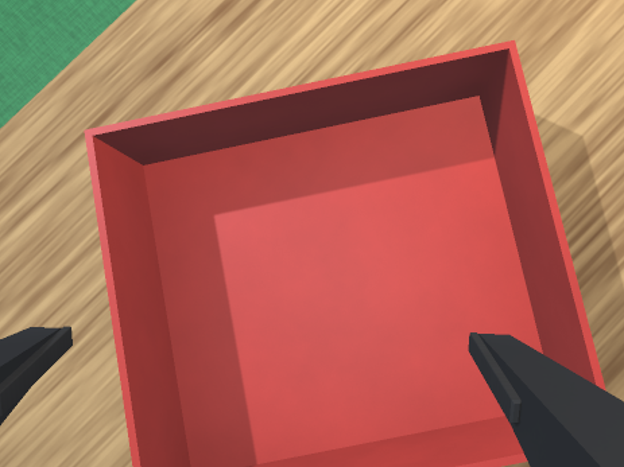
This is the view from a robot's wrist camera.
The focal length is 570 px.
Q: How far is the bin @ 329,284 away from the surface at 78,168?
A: 199 millimetres.
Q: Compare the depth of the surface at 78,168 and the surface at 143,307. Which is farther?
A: The surface at 78,168.
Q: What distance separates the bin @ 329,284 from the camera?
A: 388 millimetres.
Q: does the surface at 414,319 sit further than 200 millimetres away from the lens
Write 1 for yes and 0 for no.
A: 1
